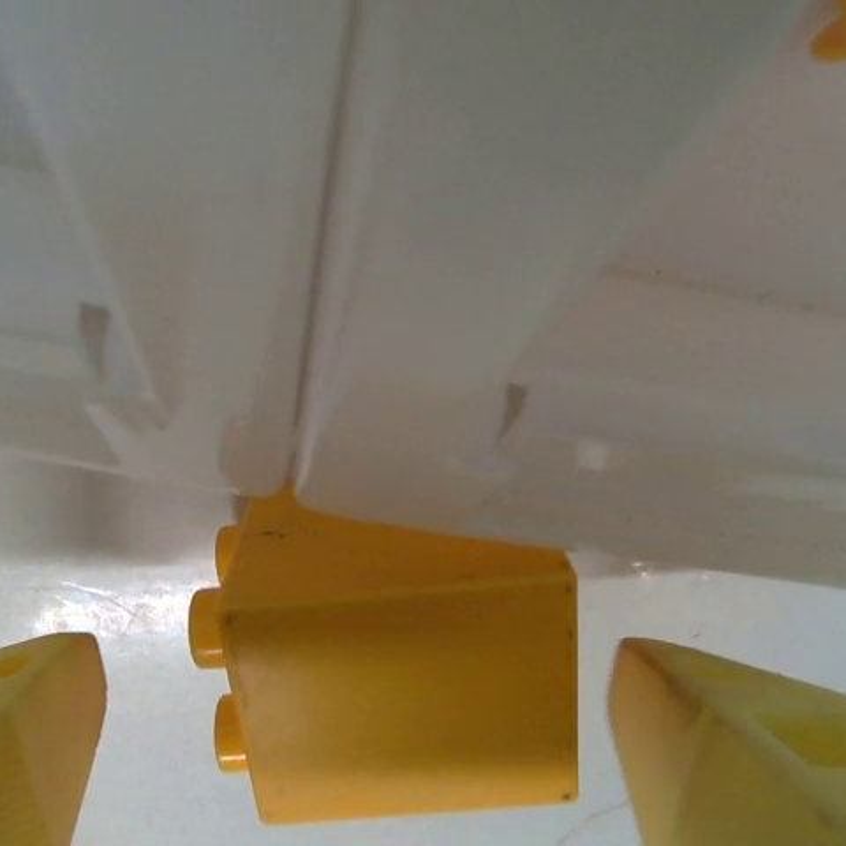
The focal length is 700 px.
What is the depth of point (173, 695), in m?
0.116
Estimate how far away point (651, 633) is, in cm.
11.1
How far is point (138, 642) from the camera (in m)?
0.112
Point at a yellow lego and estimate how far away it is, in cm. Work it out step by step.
Pixel: (397, 679)
Endpoints: (219, 656), (577, 656)
Apparent span = 577 - 219 = 358 px
Physical span ~ 4.0 cm
Distance = focal length * physical span / apparent span = 700 * 4.0 / 358 = 7.8 cm
